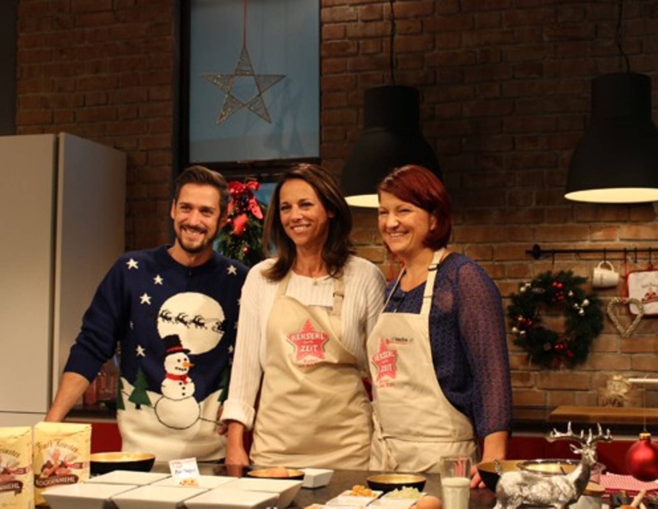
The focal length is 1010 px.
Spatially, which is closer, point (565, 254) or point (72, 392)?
point (72, 392)

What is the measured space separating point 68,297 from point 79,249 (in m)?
0.26

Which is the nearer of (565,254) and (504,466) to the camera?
(504,466)

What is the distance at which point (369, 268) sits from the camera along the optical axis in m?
2.90

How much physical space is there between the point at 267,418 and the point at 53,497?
941mm

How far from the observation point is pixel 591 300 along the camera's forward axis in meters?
4.74

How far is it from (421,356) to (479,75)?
9.06ft

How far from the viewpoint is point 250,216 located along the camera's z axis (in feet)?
15.7

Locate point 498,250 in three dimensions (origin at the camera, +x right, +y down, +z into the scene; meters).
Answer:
(0.83, -0.02, 4.91)

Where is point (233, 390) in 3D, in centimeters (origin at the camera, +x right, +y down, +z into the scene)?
(-27, 39, 285)

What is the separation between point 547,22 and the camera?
493 cm

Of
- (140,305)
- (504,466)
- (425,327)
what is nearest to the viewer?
(504,466)

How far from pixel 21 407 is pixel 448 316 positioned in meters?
2.96

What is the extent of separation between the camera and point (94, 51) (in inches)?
222

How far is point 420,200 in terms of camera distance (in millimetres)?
2629

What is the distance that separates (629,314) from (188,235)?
249cm

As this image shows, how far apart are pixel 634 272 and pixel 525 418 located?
92cm

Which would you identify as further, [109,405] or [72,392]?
[109,405]

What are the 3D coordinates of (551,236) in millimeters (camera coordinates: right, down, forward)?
(1072, -89, 4852)

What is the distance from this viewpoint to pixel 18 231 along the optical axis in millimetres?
4906

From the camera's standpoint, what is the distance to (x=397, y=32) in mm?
5137

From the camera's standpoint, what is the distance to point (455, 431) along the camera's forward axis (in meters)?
2.52

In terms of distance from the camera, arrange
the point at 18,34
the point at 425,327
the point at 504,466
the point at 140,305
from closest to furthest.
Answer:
1. the point at 504,466
2. the point at 425,327
3. the point at 140,305
4. the point at 18,34
